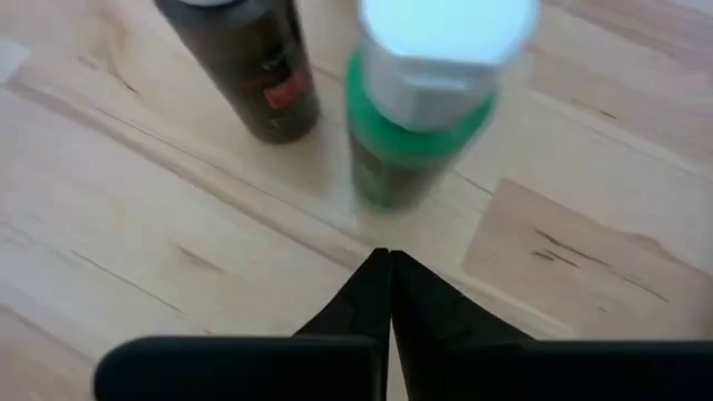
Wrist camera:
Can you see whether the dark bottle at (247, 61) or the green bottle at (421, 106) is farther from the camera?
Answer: the dark bottle
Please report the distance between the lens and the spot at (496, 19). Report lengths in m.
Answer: 0.053 m
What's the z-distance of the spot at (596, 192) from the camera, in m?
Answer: 0.151 m
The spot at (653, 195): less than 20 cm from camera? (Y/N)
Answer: Y
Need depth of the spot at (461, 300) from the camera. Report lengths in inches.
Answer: 2.8 in
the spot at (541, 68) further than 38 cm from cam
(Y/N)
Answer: N
